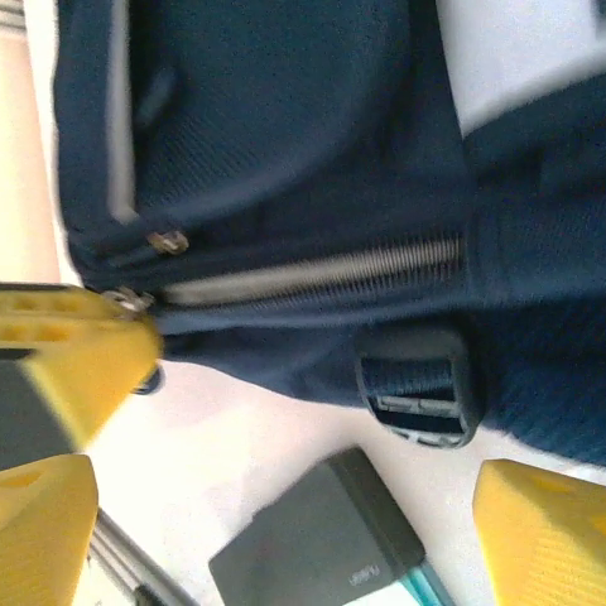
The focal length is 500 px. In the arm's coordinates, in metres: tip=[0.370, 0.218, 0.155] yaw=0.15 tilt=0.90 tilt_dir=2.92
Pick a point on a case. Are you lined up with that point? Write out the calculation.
Case: pixel (320, 544)
Going straight down, the gripper lands at: (466, 400)
Error right in the image ~ -0.109 m
Error up in the image ~ -0.130 m
Image right, in the arm's axes = (cos(yaw), sin(yaw)) = (cos(0.15), sin(0.15)) = (0.989, 0.149)
Image up, in the arm's axes = (-sin(yaw), cos(yaw)) = (-0.149, 0.989)
Move = error right * image right + error up * image up = -0.109 * (0.989, 0.149) + (-0.130) * (-0.149, 0.989) = (-0.088, -0.145) m
Target = tip + move = (0.370, 0.218) + (-0.088, -0.145) = (0.282, 0.073) m
Length of the move = sqrt((-0.088)**2 + (-0.145)**2) = 0.170 m
Lined up (within 0.02 m)? 0.170 >= 0.02, so no
